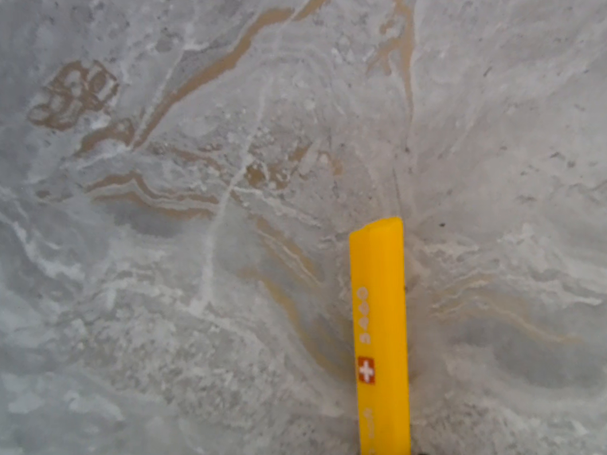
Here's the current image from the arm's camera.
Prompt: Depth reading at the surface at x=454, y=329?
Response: 0.091m

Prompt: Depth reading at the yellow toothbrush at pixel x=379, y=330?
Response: 0.081m

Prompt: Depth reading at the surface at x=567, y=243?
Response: 0.087m

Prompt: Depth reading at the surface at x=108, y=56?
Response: 0.120m

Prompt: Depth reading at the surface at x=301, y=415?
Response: 0.098m

